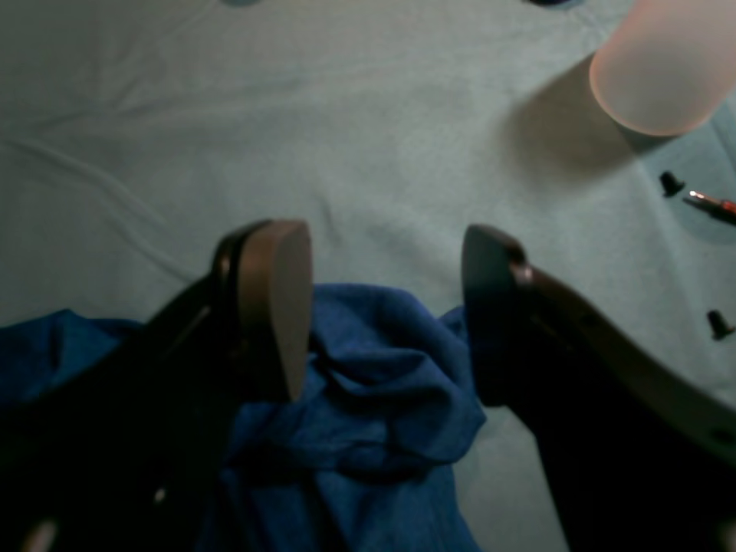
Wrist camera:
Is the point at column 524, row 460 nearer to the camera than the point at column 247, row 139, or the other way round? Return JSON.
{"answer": "point at column 524, row 460"}
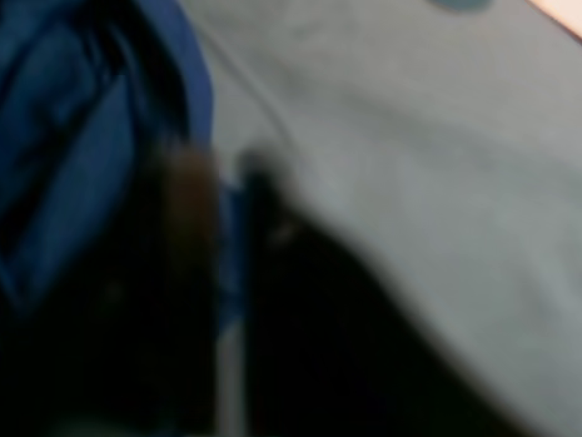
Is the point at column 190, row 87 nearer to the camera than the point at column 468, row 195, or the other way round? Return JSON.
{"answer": "point at column 190, row 87"}
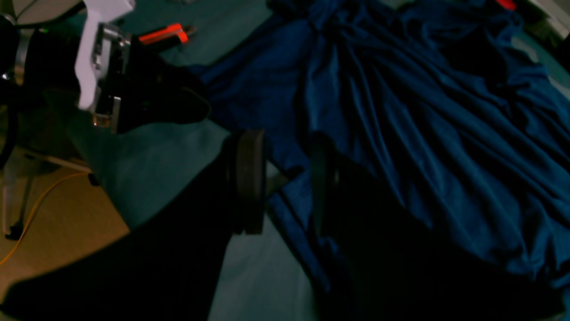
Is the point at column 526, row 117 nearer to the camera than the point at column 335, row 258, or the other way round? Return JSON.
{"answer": "point at column 335, row 258"}
